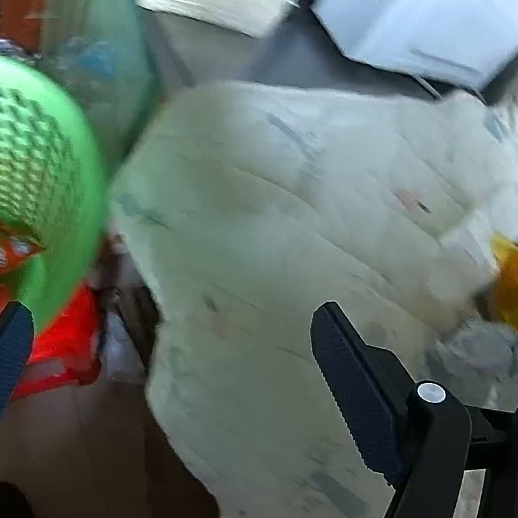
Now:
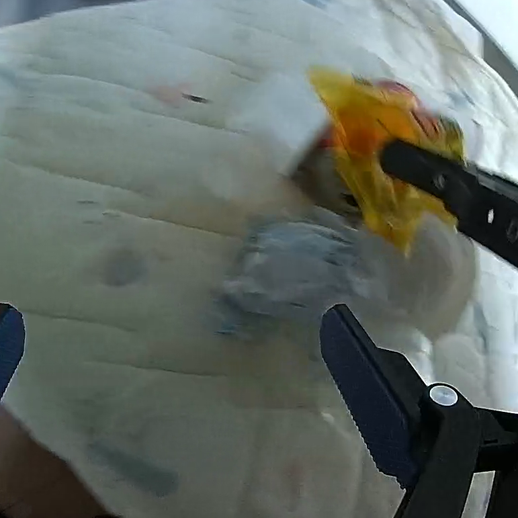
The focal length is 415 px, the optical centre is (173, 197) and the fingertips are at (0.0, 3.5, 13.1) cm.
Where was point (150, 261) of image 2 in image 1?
[389, 335]
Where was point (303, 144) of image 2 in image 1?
[489, 275]
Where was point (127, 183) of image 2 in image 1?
[379, 267]
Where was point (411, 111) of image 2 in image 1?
out of view
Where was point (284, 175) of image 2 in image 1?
[474, 293]
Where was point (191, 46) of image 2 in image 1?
[420, 157]
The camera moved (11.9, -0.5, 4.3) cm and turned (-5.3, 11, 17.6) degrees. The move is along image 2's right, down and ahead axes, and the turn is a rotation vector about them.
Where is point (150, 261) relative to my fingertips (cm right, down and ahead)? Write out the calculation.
In image 1: (389, 335)
Lens distortion: too large to triangulate
Depth by eye: about 21.3 cm
Right of the camera = (x - centre x) * depth / focal length = (150 - 173) * 21.3 / 415 = -1.2 cm
Down from the camera = (y - centre y) * depth / focal length = (261 - 197) * 21.3 / 415 = 3.3 cm
From the fingertips = (right, down, depth) - fingertips = (-1.2, 3.3, 21.3) - (0.0, 3.5, 13.1) = (-1.2, -0.2, 8.2) cm
Between the fingers? no
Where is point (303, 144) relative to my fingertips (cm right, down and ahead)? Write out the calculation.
In image 1: (489, 275)
Lens distortion: too large to triangulate
Depth by eye: about 26.7 cm
Right of the camera: about 8.7 cm
Down from the camera: about -3.6 cm
From the fingertips = (right, down, depth) - fingertips = (8.7, -3.6, 26.7) - (0.0, 3.5, 13.1) = (8.7, -7.1, 13.6) cm
Between the fingers? no
